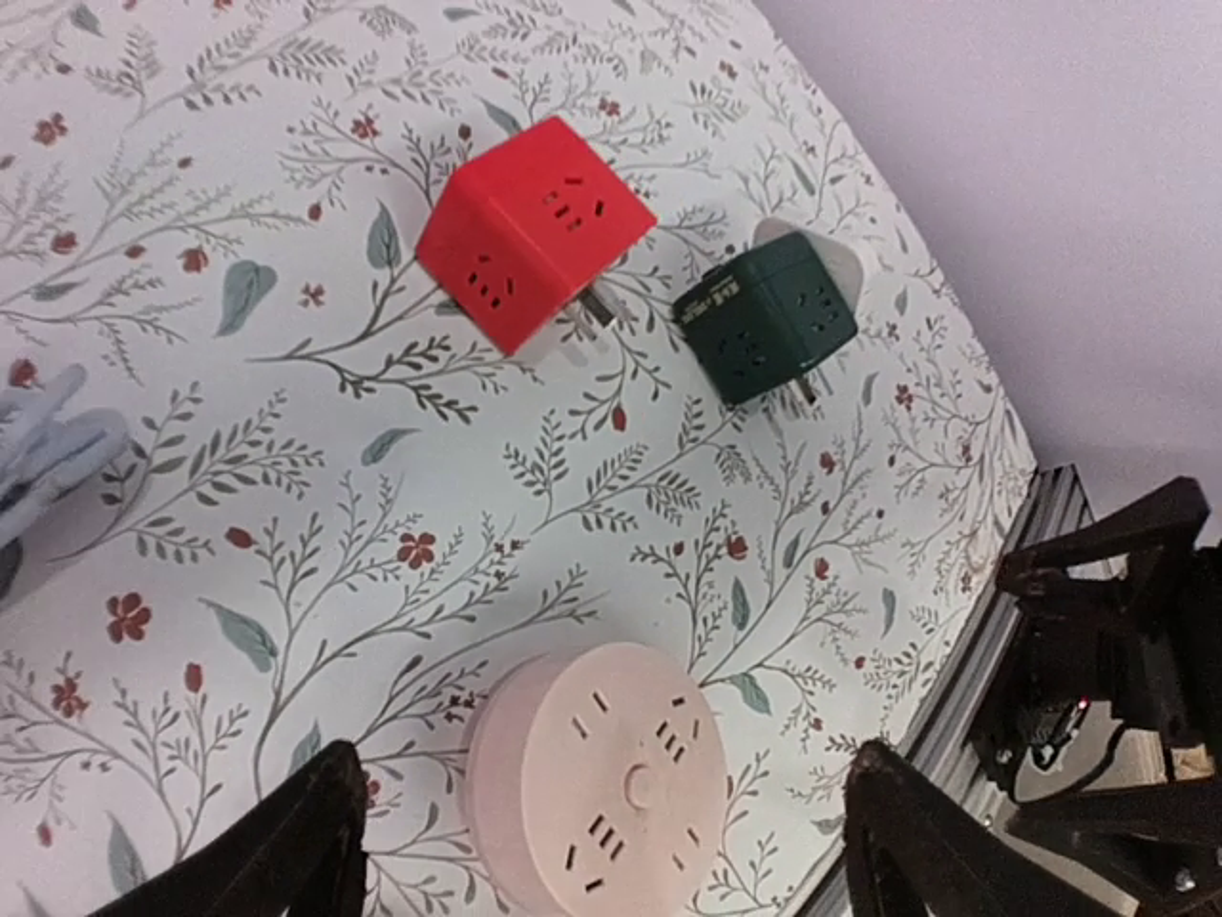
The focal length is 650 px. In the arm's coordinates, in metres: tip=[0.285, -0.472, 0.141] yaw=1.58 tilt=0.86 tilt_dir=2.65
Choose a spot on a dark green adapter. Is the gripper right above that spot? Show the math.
Dark green adapter: at (766, 316)
Going straight down, the gripper lands at: (414, 704)
Error right in the picture ≈ 0.121 m
Error up in the picture ≈ 0.153 m
Picture right, in the arm's axes = (cos(yaw), sin(yaw)) = (cos(1.58), sin(1.58)) = (-0.009, 1.000)
Picture up, in the arm's axes = (-sin(yaw), cos(yaw)) = (-1.000, -0.009)
Move = error right × picture right + error up × picture up = 0.121 × (-0.009, 1.000) + 0.153 × (-1.000, -0.009) = (-0.154, 0.120) m
New position = tip + move = (0.285, -0.472) + (-0.154, 0.120) = (0.131, -0.352) m
Distance to move = √((-0.154)² + 0.120²) = 0.195 m
Lined up (within 0.02 m)? 0.195 ≥ 0.02, so no
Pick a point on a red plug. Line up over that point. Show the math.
Red plug: at (537, 214)
Going straight down, the gripper lands at: (414, 704)
Error right in the picture ≈ 0.014 m
Error up in the picture ≈ 0.159 m
Picture right, in the arm's axes = (cos(yaw), sin(yaw)) = (cos(1.58), sin(1.58)) = (-0.009, 1.000)
Picture up, in the arm's axes = (-sin(yaw), cos(yaw)) = (-1.000, -0.009)
Move = error right × picture right + error up × picture up = 0.014 × (-0.009, 1.000) + 0.159 × (-1.000, -0.009) = (-0.159, 0.013) m
New position = tip + move = (0.285, -0.472) + (-0.159, 0.013) = (0.126, -0.459) m
Distance to move = √((-0.159)² + 0.013²) = 0.160 m
Lined up before moving (within 0.02 m)? 0.160 ≥ 0.02, so no
